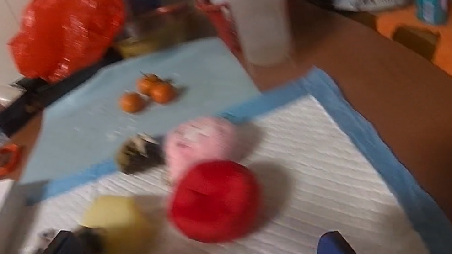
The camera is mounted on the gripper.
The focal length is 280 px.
A horizontal line sweeps up the photo from the bottom edge. Which of the red plush ball or the pink plush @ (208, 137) does it touch first?
the red plush ball
If the screen darkens row by row starting at the top, which of the pink plush or the red plush ball goes dark first?
the pink plush
